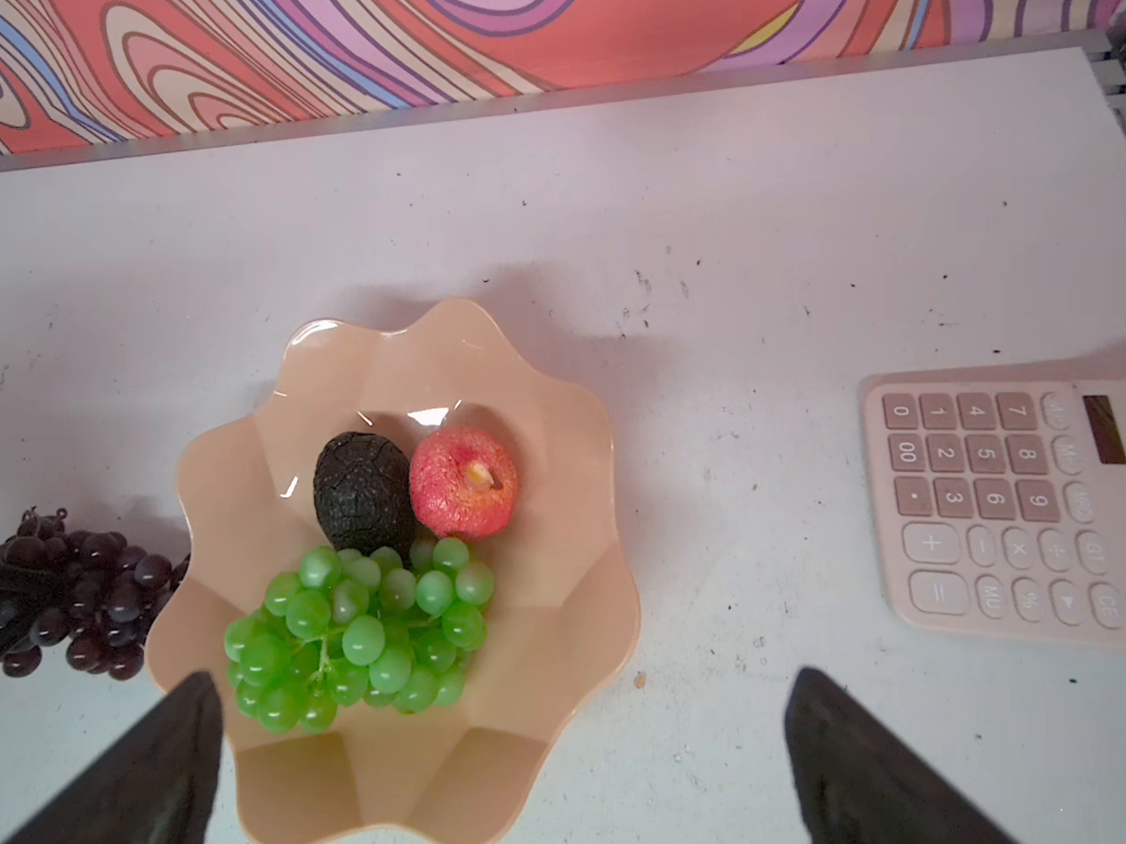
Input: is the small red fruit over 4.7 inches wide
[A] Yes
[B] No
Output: [B]
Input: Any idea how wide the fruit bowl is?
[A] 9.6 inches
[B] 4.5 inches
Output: [A]
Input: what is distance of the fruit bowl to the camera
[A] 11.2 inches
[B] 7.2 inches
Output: [A]
